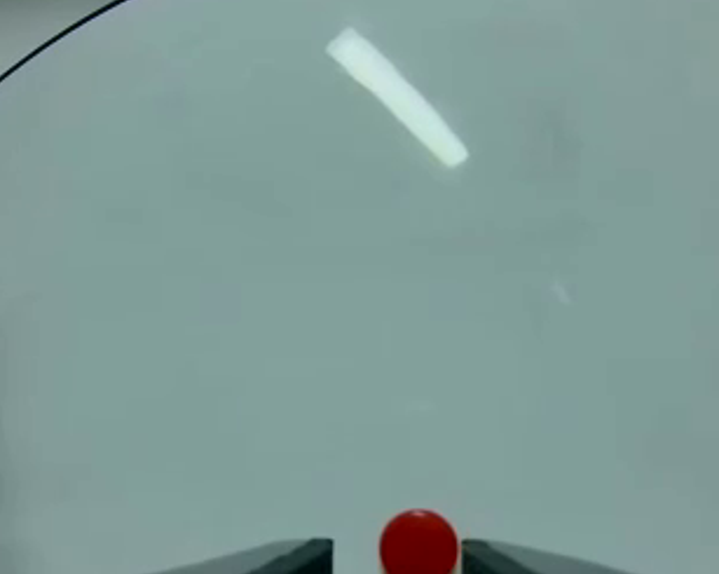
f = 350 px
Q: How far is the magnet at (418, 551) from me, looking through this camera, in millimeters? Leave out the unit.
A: 102
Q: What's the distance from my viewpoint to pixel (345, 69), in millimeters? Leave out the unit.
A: 218
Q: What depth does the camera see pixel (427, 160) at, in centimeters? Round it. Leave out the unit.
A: 18
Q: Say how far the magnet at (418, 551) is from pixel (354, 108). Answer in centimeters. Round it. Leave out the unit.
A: 22
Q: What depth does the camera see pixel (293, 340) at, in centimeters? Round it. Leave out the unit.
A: 15
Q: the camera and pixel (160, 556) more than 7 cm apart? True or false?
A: True.
